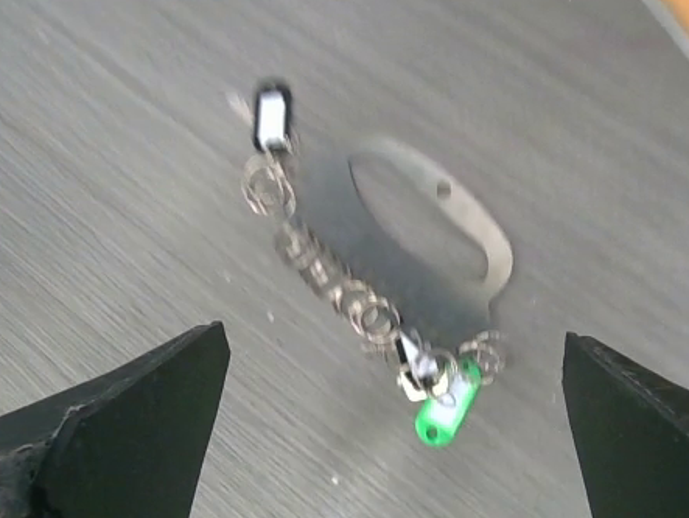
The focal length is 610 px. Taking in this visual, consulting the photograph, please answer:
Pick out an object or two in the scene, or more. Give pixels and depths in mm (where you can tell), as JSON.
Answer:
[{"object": "tiny key", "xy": [271, 115], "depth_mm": 367}, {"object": "grey wood-grain tabletop", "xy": [73, 73], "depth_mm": 394}, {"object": "keyring", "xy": [330, 283]}]

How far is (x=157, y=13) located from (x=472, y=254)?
0.816ft

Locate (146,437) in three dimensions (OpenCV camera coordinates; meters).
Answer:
(-0.034, 0.031, 0.109)

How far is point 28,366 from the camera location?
0.356 m

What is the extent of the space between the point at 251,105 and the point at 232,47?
0.135 feet

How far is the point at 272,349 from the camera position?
0.337m

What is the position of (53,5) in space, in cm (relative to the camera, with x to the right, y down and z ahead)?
(-18.4, -16.1, 40.8)

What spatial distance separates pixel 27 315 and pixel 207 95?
164 millimetres

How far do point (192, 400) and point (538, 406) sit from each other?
226 mm

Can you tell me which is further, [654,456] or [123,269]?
[123,269]

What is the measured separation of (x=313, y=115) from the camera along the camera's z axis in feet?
1.196

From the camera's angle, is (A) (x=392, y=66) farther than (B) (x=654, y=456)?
Yes

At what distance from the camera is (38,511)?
78 mm

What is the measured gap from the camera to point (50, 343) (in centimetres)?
35.7

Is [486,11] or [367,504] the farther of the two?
[486,11]

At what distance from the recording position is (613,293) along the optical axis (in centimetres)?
31.6

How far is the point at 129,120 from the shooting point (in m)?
0.381

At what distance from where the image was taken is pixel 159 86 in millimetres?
384
